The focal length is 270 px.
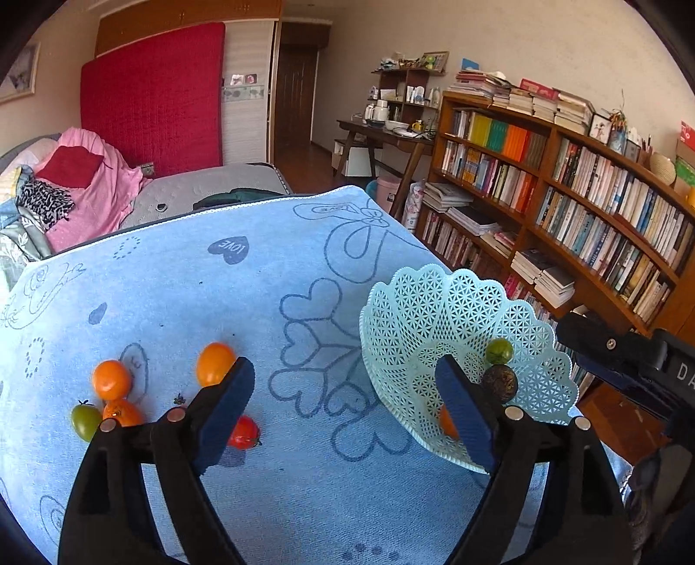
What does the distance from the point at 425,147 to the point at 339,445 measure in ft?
5.867

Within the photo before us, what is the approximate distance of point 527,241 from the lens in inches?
43.57

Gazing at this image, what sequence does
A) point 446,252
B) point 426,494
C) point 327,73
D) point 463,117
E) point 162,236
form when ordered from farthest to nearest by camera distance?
point 327,73, point 446,252, point 463,117, point 162,236, point 426,494

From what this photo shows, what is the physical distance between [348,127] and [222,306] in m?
2.373

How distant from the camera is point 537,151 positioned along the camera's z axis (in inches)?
37.22

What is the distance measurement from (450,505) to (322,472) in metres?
0.100

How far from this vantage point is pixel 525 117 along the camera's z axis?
855mm

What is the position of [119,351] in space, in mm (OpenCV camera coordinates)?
(-239, 69, 202)

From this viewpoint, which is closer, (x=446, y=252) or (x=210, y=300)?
(x=210, y=300)

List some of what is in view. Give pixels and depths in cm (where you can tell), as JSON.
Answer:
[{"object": "red tomato", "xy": [243, 431], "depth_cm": 16.0}, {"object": "orange tomato", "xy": [213, 363], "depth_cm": 18.9}, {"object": "green tomato", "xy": [84, 420]}, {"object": "pale mint lattice basket", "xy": [433, 304], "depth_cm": 27.1}]

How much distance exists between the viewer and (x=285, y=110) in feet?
14.065

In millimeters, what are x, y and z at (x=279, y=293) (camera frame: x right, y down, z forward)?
(-74, 7, 297)

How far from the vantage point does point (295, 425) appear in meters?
0.187

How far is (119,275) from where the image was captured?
28.6cm

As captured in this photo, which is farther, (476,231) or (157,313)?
(476,231)

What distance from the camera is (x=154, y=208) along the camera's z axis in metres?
1.215

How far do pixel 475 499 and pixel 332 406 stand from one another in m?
0.142

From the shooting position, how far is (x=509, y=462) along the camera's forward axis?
48 mm
